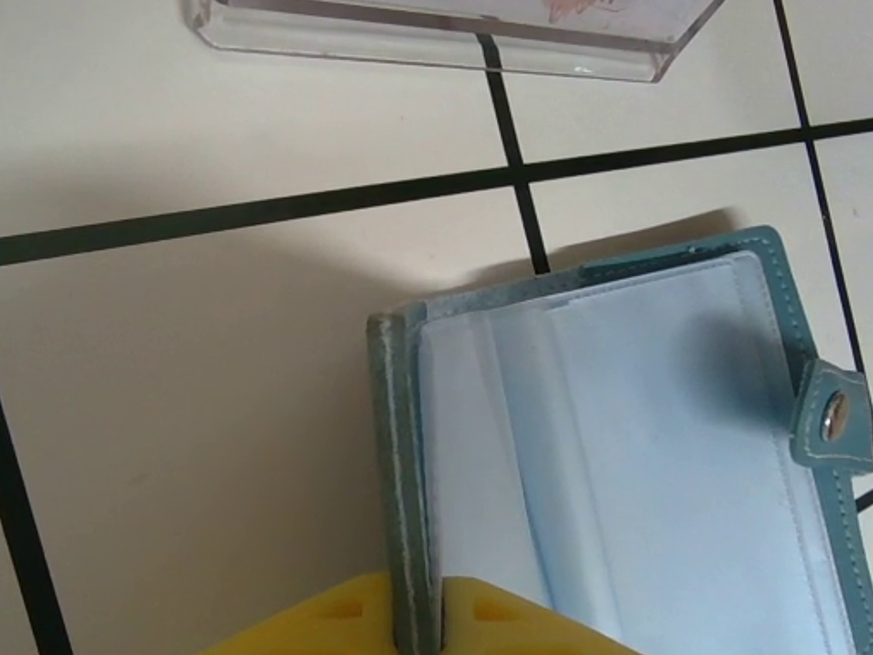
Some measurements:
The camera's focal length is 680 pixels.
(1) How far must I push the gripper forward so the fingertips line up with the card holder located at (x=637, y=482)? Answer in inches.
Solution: 1.6 in more.
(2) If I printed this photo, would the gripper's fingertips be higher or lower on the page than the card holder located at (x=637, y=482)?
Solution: The gripper's fingertips are lower in the photo.
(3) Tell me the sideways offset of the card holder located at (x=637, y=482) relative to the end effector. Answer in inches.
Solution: Roughly 1.7 in to the right.
